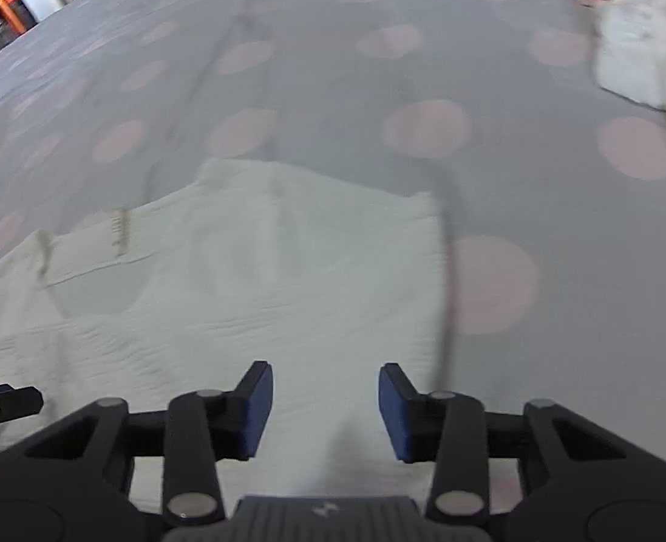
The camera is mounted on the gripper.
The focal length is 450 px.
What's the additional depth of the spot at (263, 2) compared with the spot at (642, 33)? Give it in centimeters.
Roughly 25.9 cm.
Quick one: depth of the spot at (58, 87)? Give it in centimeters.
It's 66.0 cm away.
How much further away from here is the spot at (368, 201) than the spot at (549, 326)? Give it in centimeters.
About 7.9 cm further away.
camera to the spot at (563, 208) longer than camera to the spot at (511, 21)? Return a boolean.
False
